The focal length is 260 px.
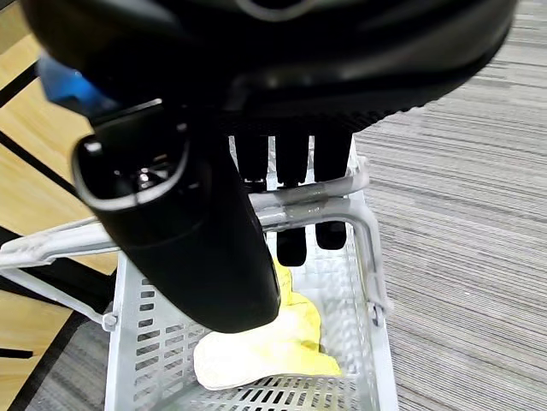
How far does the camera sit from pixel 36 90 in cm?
41.1

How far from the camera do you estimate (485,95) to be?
798 mm

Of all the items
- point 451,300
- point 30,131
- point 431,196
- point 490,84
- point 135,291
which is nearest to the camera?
point 135,291

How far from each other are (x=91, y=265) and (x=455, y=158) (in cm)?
94.4

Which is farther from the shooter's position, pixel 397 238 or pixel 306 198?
pixel 397 238

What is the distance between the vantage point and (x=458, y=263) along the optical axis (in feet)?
1.825

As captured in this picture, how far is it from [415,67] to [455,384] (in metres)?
0.604

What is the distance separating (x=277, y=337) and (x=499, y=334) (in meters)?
0.443

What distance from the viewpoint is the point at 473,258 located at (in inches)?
21.89

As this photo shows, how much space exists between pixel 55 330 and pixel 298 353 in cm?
54.2

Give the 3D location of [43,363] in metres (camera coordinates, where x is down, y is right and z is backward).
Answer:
(0.349, -0.536, -0.591)

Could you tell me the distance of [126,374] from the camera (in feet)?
0.836

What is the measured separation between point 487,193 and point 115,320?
31.26 inches

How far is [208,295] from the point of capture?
0.072 metres

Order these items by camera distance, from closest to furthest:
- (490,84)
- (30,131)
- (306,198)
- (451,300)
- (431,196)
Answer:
1. (306,198)
2. (30,131)
3. (451,300)
4. (431,196)
5. (490,84)

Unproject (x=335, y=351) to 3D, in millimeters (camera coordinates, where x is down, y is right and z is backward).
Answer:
(207, 95, -387)

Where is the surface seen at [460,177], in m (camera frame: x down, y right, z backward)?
(-0.095, 0.487, -0.664)

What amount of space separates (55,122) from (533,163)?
1064mm

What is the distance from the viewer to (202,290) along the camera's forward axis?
0.069 metres

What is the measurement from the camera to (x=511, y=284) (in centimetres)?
51.6

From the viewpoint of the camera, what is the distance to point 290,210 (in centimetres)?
9.8

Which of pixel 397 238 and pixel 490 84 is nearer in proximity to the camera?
pixel 397 238
